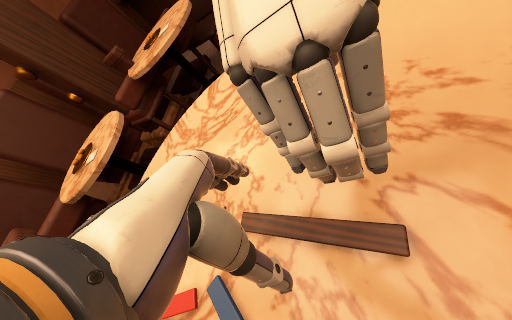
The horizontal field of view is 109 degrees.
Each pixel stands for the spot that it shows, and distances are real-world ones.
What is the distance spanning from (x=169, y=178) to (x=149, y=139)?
2.598 metres

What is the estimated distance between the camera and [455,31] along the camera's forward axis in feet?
0.887

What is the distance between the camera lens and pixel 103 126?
145.4cm

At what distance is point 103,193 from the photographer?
2455mm

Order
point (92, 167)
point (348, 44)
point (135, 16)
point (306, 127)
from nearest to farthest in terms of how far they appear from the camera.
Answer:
point (348, 44)
point (306, 127)
point (92, 167)
point (135, 16)

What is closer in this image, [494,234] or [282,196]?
[494,234]

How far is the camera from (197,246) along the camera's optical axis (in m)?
0.090

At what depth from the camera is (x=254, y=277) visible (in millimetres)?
122

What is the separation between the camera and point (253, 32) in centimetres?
8.4

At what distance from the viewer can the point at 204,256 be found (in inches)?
3.69

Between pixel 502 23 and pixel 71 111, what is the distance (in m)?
3.297

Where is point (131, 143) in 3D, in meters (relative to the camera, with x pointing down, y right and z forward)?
(-0.161, -1.214, 1.789)

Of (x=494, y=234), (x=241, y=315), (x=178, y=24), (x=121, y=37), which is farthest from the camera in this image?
(x=121, y=37)

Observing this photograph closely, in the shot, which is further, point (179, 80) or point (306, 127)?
point (179, 80)

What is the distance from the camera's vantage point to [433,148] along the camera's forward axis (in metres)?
0.231

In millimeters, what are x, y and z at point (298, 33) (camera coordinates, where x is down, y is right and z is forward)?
(-53, 18, 77)

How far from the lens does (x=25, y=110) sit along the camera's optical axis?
5.339 feet

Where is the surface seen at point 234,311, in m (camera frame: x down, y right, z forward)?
(0.231, -0.033, 0.280)

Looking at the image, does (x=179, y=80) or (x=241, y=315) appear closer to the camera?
(x=241, y=315)

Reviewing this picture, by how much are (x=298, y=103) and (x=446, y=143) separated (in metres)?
0.249

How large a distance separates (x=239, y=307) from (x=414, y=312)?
0.741 ft

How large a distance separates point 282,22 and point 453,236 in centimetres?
26.7

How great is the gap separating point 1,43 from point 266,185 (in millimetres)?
2285
